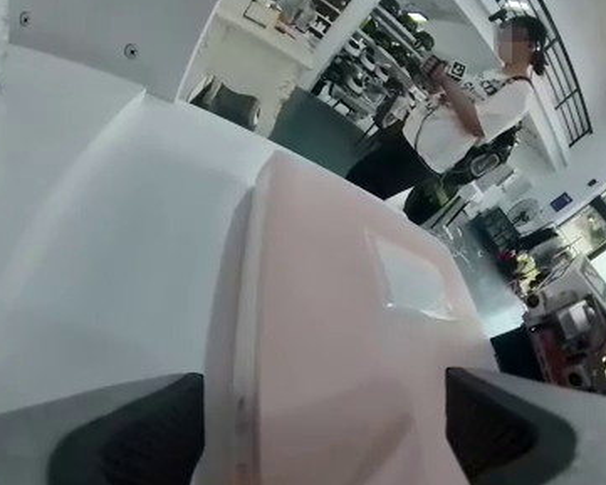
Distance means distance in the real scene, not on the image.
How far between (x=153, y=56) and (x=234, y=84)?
0.791 meters

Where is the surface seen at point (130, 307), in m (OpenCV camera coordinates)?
(-0.081, 0.029, 0.105)

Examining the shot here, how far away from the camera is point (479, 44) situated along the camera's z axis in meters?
2.918

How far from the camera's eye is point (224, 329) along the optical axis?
120 mm

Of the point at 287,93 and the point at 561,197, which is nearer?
the point at 287,93

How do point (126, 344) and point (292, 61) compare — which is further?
point (292, 61)

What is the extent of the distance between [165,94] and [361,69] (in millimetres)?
3885

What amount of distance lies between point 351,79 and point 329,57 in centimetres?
43.1

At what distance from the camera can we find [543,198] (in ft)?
11.784

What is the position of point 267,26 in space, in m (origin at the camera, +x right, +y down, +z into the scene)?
(-0.150, -0.819, 0.800)

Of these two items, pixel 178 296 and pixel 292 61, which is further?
pixel 292 61

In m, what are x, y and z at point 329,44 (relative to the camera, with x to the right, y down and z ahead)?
(0.297, -2.610, 2.853)

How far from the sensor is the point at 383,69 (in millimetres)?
3143

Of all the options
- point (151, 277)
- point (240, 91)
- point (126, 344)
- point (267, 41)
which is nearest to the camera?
point (126, 344)

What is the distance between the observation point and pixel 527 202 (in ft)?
12.181

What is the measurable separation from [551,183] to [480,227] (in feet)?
5.869

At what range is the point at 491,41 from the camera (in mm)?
2724

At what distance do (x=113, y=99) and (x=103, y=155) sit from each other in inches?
2.36

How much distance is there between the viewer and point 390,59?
119.53 inches

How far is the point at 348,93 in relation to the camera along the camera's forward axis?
3.297m

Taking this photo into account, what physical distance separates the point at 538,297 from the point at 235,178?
358 mm

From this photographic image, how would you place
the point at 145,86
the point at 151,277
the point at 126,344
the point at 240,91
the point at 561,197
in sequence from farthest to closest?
the point at 561,197, the point at 240,91, the point at 145,86, the point at 151,277, the point at 126,344

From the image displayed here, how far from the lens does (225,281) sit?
0.140 m
